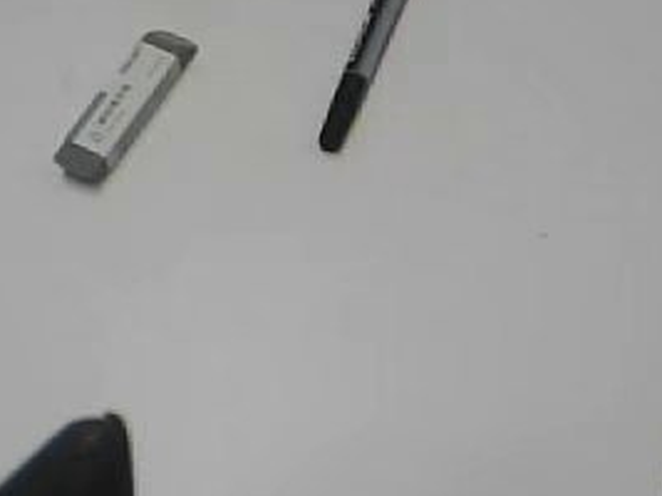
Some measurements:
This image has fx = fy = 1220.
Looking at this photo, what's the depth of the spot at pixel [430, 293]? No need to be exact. The camera is 0.37 metres from the spot at pixel [430, 293].
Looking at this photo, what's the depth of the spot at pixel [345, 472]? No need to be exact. The camera is 0.35 metres from the spot at pixel [345, 472].
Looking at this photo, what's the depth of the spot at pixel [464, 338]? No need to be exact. The camera is 0.36 metres from the spot at pixel [464, 338].
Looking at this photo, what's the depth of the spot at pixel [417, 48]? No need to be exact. The camera is 0.42 metres from the spot at pixel [417, 48].
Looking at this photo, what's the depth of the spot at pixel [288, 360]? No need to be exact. The camera is 0.36 metres from the spot at pixel [288, 360].
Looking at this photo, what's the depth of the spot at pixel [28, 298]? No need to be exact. The camera is 0.37 metres from the spot at pixel [28, 298].
